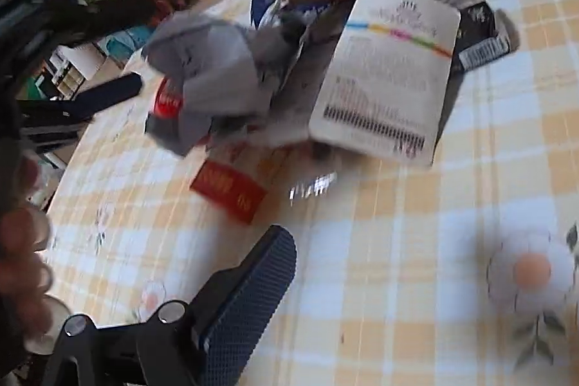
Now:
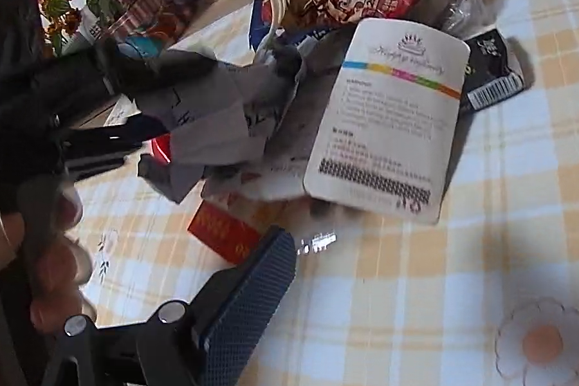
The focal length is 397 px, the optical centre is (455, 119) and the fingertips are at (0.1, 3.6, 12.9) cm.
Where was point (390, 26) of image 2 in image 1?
out of view
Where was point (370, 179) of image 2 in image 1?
[369, 125]
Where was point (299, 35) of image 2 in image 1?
[303, 5]
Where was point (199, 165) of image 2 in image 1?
[207, 114]
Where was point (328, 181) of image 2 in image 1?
[331, 126]
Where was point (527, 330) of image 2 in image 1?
[517, 257]
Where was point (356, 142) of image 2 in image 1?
[358, 91]
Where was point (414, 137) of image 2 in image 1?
[410, 89]
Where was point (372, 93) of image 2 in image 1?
[372, 49]
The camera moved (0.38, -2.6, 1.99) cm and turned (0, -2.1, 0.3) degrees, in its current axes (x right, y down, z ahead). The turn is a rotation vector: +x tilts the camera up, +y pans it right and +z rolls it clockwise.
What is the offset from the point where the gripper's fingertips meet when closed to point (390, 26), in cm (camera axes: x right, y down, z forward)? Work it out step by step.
In image 1: out of view, so can't triangulate
Depth by eye ≈ 22.3 cm
Right of the camera ≈ -3.8 cm
Down from the camera ≈ -5.4 cm
From the fingertips = (right, down, depth) − fingertips = (-3.8, -5.4, 22.3) − (0.1, 3.6, 12.9) = (-3.9, -9.0, 9.4) cm
Is that point where the fingertips would close? no
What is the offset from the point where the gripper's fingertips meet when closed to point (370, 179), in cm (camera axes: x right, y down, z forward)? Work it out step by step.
In image 1: (369, 125)
Lens distortion: small
Without the rotation = (369, 125) rotated by (0, 2.1, -0.3) degrees = (384, 125)
Disparity in y = 125 − 179 = -54 px
Pixels from centre = 125 − 119 = 6 px
Depth = (focal length × move down − pixels from centre × move ahead) ÷ disparity = (397 × (-2.6) − 6 × 1.99) ÷ (-54) = (-1032.2 − 11.94) ÷ (-54) = -1044.14 ÷ (-54) = 19.3 cm
Right of the camera = (x − centre x) × depth ÷ focal length = (370 − 455) × 19.3 ÷ 397 = -4.1 cm
Down from the camera = (y − centre y) × depth ÷ focal length = (179 − 119) × 19.3 ÷ 397 = 2.9 cm
From the fingertips = (right, down, depth) − fingertips = (-4.1, 2.9, 19.3) − (0.1, 3.6, 12.9) = (-4.2, -0.7, 6.4) cm
Is that point where the fingertips would close? no
